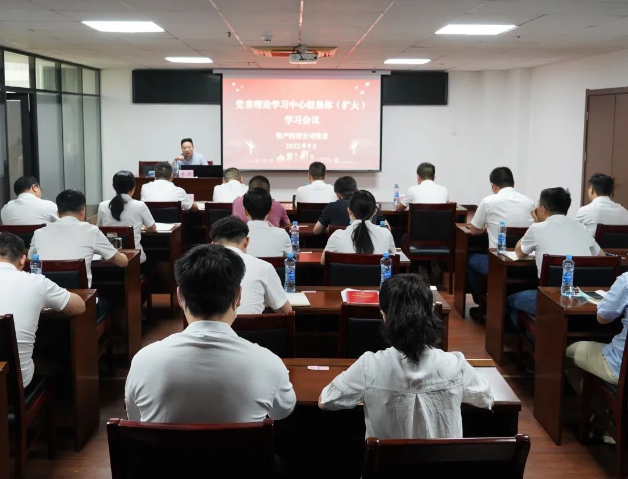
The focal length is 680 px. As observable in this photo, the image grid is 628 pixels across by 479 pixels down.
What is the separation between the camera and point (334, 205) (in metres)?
5.68

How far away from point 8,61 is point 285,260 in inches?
242

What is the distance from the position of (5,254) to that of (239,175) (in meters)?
4.65

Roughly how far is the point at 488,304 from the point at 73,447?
3022 mm

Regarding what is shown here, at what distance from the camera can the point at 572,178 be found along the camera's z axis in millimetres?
9531

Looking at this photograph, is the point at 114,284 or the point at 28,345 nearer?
the point at 28,345

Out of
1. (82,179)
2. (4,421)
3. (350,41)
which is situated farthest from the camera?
(82,179)

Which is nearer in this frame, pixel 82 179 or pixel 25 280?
pixel 25 280

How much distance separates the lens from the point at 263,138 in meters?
11.5

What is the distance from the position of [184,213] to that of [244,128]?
13.8 ft

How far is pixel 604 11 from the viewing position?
5371 millimetres

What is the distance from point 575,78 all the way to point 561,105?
0.55m

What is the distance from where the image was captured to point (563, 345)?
3504 millimetres

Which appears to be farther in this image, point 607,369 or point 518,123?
point 518,123

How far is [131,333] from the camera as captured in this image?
4684 millimetres

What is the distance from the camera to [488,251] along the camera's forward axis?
547 centimetres

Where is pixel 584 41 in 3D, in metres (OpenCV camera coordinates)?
(2.93, -2.14, 7.33)

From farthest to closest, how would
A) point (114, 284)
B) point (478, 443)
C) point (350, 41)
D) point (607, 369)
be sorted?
point (350, 41) → point (114, 284) → point (607, 369) → point (478, 443)

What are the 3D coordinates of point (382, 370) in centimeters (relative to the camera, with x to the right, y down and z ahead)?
(20, 39, 201)

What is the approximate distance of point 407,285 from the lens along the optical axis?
82.4 inches

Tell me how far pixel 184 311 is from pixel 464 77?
10.7 meters

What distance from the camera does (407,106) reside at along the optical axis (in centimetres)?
1195

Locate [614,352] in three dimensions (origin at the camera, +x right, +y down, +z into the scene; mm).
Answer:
(1417, 533, 3191)
